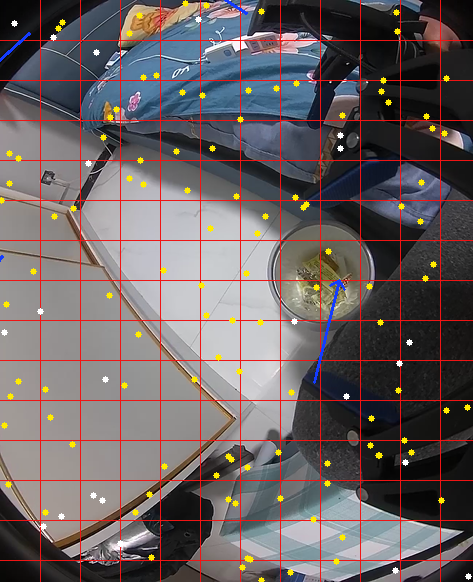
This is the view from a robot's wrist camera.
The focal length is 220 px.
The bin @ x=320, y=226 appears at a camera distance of 15.9 in.
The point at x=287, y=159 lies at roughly 11.0 in from the camera.
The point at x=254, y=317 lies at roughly 26.9 in from the camera.
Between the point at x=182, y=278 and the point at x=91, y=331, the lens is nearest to the point at x=91, y=331.
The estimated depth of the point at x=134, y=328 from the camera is 25.0 in.
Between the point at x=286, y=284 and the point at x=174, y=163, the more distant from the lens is the point at x=174, y=163.
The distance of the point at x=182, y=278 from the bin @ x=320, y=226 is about 21.4 in.
